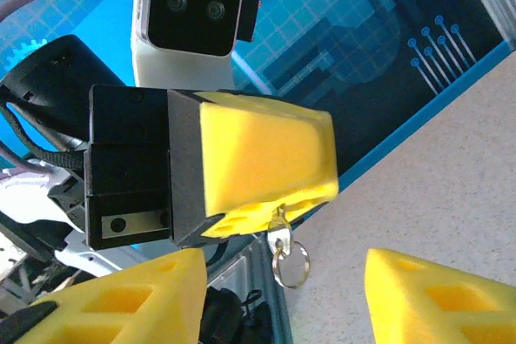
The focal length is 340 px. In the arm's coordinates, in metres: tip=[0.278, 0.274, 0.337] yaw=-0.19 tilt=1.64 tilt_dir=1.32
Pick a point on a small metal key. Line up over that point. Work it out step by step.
Small metal key: at (278, 226)
Spot straight below the gripper: below the picture
Error right in the picture ≈ -0.003 m
Error up in the picture ≈ 0.020 m
Picture right, in the arm's axes = (cos(yaw), sin(yaw)) = (cos(-0.19), sin(-0.19)) = (0.982, -0.189)
Picture up, in the arm's axes = (-sin(yaw), cos(yaw)) = (0.189, 0.982)
Move = error right · picture right + error up · picture up = -0.003 · (0.982, -0.189) + 0.020 · (0.189, 0.982) = (0.001, 0.020) m
Goal = tip + move = (0.278, 0.274) + (0.001, 0.020) = (0.279, 0.294) m
Length of the move = √(0.001² + 0.020²) = 0.02002 m
Already lined up (within 0.02 m)? 0.02002 ≥ 0.02, so no
